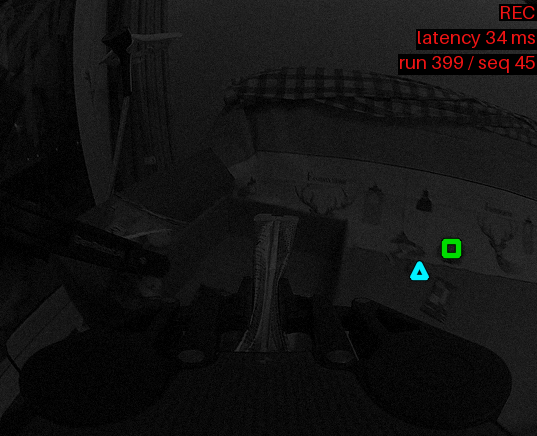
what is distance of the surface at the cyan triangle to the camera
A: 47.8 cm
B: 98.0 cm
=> A
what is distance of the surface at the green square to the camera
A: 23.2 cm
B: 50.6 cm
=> B
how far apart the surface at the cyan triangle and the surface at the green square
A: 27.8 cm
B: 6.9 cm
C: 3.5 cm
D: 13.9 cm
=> D
